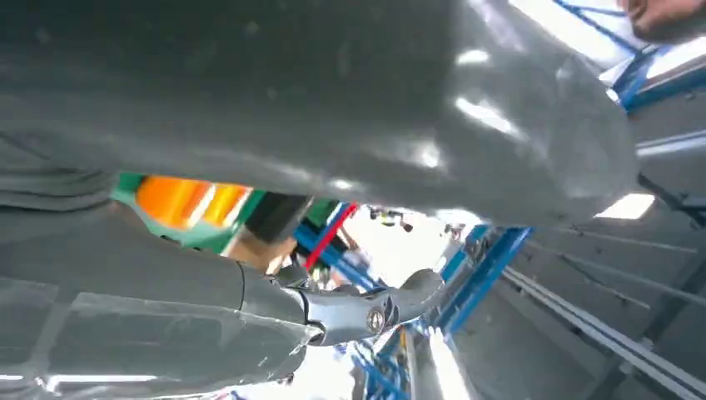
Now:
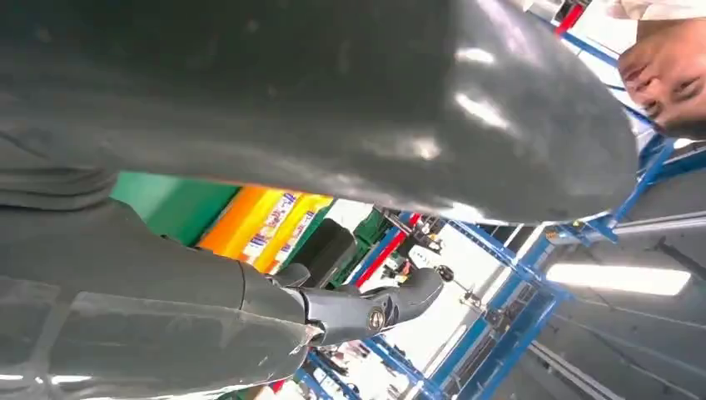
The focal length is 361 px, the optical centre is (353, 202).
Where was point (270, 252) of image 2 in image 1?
hidden
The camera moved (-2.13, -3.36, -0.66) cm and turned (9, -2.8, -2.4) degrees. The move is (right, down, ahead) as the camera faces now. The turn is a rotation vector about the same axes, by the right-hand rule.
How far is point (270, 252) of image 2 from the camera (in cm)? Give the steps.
Match in image 1: hidden, so can't triangulate
Depth by eye: about 56.6 cm
